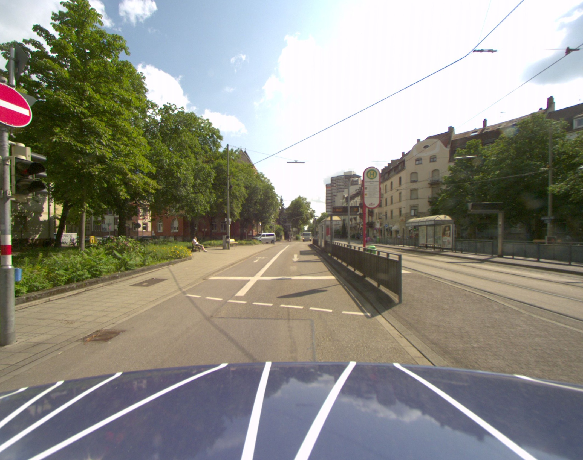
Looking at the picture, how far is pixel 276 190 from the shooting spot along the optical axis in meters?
36.5

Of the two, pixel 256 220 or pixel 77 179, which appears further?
pixel 256 220

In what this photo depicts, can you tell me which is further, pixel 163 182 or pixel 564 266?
pixel 163 182

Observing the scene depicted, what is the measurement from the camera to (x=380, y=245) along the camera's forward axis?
106 ft

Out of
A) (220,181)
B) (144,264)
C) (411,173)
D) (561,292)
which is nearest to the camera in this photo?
(561,292)

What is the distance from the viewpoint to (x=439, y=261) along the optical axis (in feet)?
51.1

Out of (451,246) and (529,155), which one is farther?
(529,155)

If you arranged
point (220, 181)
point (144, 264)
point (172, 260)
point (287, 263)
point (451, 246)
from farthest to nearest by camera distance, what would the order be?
1. point (220, 181)
2. point (451, 246)
3. point (287, 263)
4. point (172, 260)
5. point (144, 264)

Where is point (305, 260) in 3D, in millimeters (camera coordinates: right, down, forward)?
(770, 1911, 15685)

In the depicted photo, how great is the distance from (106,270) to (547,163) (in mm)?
35673

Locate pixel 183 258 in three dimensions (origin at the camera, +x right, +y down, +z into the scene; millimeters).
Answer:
(-5852, 1521, 12794)

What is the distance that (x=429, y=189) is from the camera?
5186cm

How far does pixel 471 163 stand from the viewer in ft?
114

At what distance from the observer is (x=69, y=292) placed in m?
6.05

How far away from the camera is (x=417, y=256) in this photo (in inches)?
739

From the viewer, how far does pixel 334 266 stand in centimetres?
1174

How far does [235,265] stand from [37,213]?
92.5 feet

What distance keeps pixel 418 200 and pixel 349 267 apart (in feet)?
160

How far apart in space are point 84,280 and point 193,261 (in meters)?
6.99

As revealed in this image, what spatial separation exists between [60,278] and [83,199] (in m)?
5.59

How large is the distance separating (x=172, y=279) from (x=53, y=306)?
371 centimetres

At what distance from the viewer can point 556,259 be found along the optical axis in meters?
12.7

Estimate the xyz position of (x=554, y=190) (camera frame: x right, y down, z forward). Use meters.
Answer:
(22.15, -3.33, 23.58)
